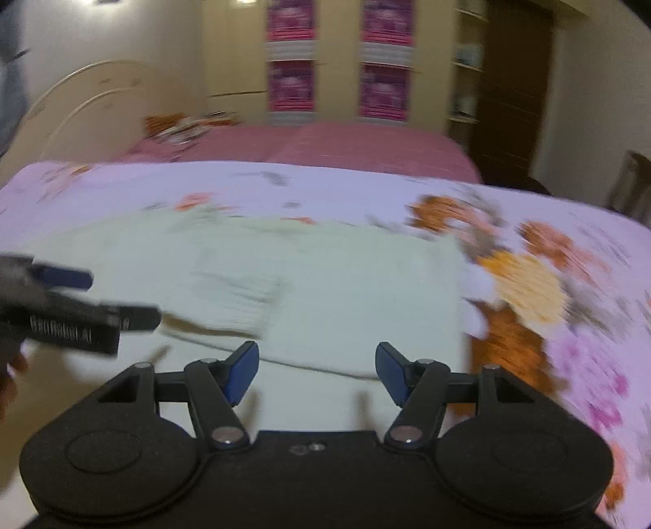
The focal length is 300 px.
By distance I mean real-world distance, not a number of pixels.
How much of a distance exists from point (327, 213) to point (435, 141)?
1.549 m

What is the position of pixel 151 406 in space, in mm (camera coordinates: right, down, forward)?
(-42, 32, 62)

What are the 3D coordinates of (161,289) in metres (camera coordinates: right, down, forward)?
(-0.157, 0.012, 0.271)

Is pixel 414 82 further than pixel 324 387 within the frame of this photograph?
Yes

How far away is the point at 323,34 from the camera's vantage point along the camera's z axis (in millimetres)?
1773

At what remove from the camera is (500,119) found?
7.382 feet

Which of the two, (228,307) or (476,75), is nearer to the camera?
(228,307)

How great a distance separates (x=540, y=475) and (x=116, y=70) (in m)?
2.025

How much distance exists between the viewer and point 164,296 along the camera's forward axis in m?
0.264

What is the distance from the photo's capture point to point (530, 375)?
19.2 cm

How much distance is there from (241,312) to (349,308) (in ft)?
0.301

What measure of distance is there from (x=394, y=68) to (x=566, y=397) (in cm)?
242.5

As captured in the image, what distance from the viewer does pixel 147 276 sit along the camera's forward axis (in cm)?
28.5

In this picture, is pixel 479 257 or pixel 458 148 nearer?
pixel 479 257

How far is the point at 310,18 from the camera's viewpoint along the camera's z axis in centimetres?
169.0

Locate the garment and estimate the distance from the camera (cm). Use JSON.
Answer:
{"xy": [346, 293], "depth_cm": 26.9}

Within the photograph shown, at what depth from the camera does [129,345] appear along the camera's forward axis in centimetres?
21.7

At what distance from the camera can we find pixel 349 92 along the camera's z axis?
6.772 ft
